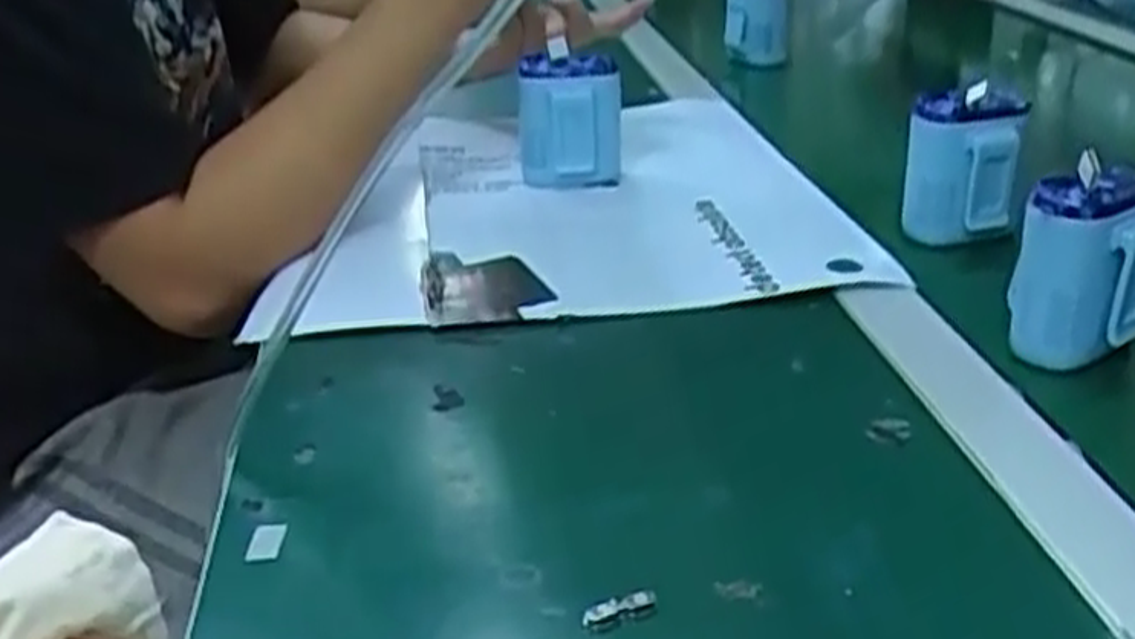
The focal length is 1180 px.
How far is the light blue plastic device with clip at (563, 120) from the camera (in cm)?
76.5
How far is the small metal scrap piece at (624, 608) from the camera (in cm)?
39.0
